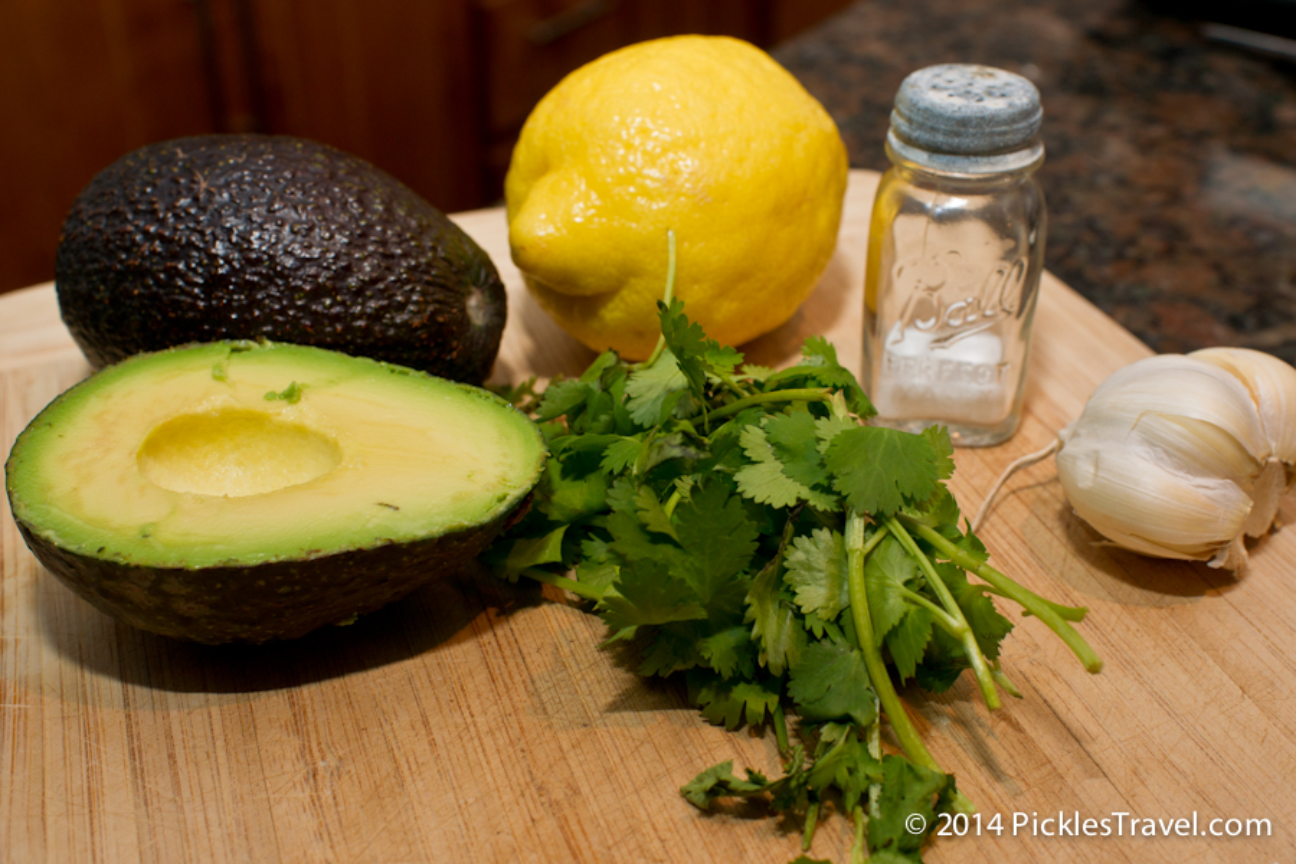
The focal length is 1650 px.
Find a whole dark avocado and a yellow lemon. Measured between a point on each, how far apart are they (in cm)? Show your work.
Whole dark avocado: pixel (271, 257), depth: about 33.2 cm
Yellow lemon: pixel (683, 183), depth: about 34.9 cm
Difference across the image: about 8.5 cm
Depth difference = 34.9 - 33.2 = 1.7 cm
Distance = sqrt(difference across the image^2 + depth difference^2) = sqrt(8.5^2 + 1.7^2) = 8.7 cm
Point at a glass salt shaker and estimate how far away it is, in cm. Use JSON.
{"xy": [955, 254], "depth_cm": 35.1}
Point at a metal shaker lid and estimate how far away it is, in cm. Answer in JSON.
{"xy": [966, 118], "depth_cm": 32.6}
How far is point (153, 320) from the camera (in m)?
0.336
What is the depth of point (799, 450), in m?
0.306
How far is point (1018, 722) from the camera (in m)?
0.302
